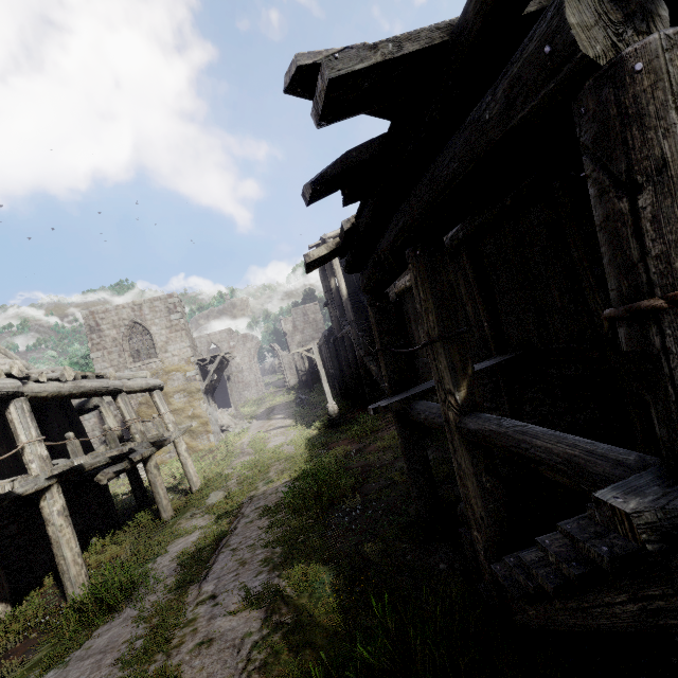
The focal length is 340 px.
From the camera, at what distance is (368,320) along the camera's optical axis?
78.1 feet

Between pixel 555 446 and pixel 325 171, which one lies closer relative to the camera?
pixel 555 446

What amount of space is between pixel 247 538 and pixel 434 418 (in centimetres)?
569

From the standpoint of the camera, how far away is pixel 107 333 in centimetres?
2295

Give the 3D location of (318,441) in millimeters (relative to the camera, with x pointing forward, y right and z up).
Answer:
(15836, -965, -4776)

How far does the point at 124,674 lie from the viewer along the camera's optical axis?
4.18 m

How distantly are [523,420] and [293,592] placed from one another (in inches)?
185

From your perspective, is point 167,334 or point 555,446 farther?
point 167,334

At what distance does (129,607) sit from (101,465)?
4.75 m

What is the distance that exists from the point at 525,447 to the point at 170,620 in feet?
18.9

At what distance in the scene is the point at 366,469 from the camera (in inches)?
396

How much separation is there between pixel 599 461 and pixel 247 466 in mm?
14531

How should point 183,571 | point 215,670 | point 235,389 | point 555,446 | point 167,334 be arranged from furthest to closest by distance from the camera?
point 235,389 → point 167,334 → point 183,571 → point 215,670 → point 555,446

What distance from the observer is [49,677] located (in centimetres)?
466

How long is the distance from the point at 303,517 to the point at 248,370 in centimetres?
4235

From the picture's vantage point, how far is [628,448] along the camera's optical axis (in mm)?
4133

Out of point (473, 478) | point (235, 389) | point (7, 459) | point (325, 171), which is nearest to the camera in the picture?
point (325, 171)

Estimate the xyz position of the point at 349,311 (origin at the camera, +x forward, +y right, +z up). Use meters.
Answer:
(19.30, 0.57, 1.54)

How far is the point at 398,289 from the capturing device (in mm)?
10516

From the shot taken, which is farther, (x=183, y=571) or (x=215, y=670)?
(x=183, y=571)

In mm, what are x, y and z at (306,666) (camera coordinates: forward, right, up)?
(3426, -327, -3313)

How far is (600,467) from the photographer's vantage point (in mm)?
1823

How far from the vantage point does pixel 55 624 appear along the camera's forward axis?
6.70 m
